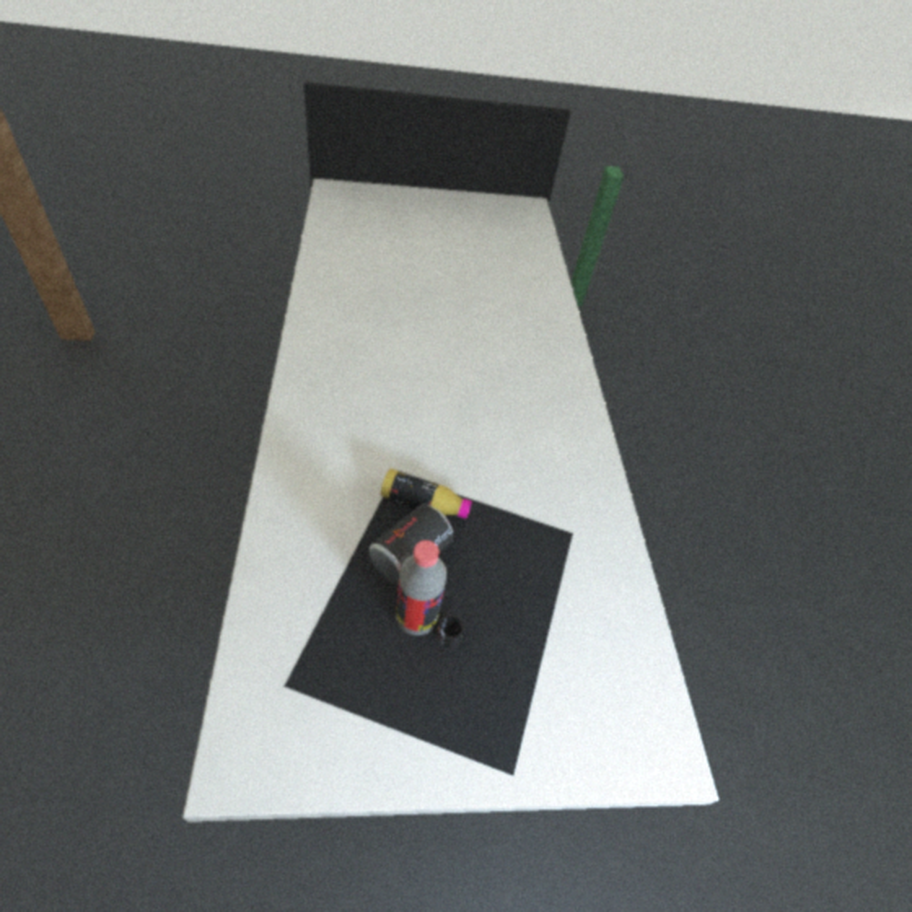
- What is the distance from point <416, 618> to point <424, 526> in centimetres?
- 13.6cm
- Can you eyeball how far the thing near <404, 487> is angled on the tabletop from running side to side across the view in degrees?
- 18°
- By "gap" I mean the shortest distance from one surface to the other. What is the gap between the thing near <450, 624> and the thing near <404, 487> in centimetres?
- 17.3cm
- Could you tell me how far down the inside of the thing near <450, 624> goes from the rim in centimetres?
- 2.7cm
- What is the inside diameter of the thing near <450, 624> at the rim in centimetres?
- 2.9cm
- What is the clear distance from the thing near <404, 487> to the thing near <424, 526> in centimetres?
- 1.4cm
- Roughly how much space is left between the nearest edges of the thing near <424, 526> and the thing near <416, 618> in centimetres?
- 1.0cm
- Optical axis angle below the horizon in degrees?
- 49°
